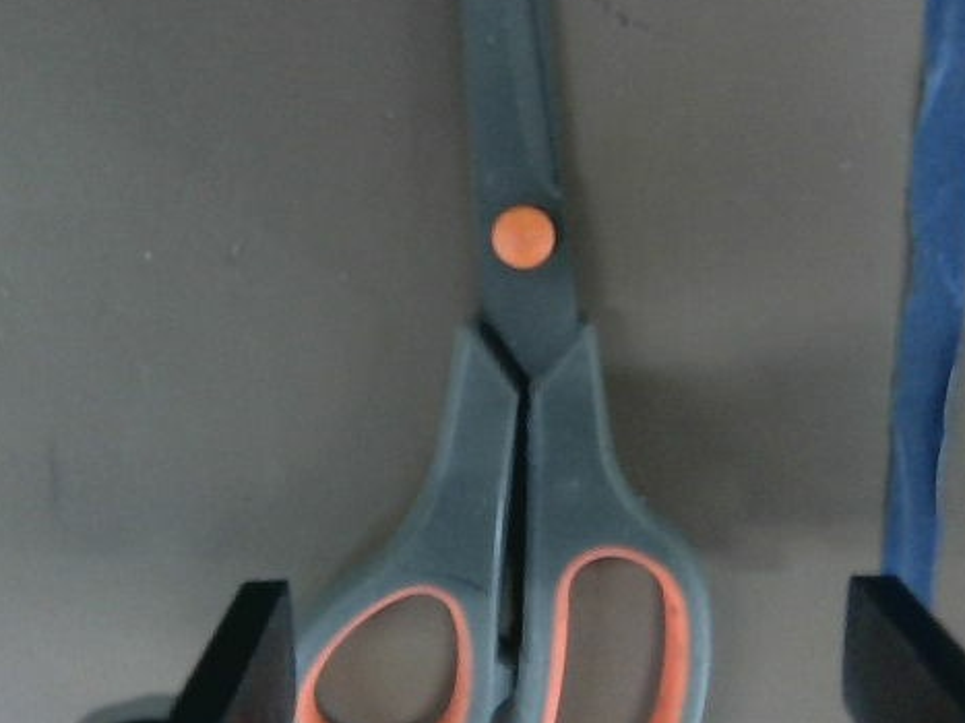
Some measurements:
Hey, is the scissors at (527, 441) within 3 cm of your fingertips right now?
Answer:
no
